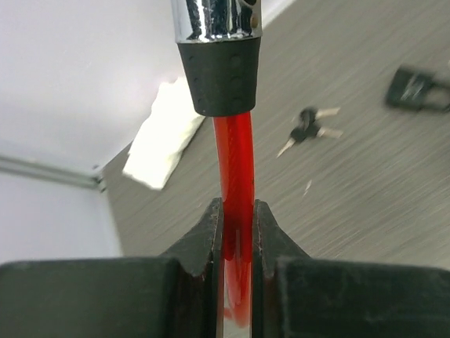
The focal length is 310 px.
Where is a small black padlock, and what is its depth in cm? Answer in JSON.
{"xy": [411, 85], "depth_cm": 42.1}
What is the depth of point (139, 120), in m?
0.714
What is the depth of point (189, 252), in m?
0.083
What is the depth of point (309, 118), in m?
0.509
